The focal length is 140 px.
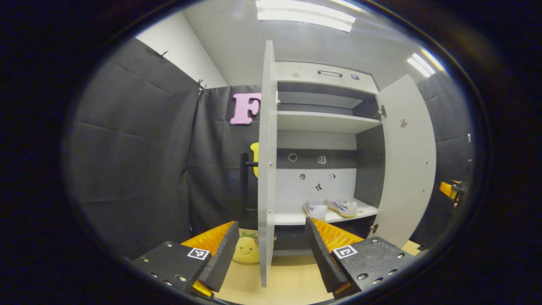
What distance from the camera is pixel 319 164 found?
78.2 centimetres

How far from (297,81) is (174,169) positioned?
1080 mm

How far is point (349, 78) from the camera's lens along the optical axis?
1.583 ft

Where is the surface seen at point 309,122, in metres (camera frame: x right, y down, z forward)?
(0.179, -0.168, 0.602)

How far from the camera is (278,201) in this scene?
2.573 ft

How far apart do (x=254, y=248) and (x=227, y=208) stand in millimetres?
576

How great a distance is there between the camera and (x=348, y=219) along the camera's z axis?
18.12 inches

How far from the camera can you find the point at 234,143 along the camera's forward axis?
1093 mm

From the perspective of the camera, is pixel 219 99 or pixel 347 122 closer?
pixel 347 122

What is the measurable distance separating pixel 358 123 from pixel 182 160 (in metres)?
1.285

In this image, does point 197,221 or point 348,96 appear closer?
point 348,96

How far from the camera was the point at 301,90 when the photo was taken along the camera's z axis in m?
0.580

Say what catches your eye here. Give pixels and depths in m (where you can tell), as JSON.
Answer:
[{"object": "floor", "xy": [292, 282]}, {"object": "shoe cabinet", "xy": [326, 123], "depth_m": 0.589}, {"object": "yellow plush toy", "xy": [247, 250], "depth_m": 0.545}]

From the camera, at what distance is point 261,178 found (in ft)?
0.669

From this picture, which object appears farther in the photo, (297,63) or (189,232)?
(189,232)

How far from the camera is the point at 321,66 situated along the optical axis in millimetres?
498

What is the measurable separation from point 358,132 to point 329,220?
1.963ft

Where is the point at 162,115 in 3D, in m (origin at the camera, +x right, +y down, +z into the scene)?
(-0.802, -0.323, 0.726)
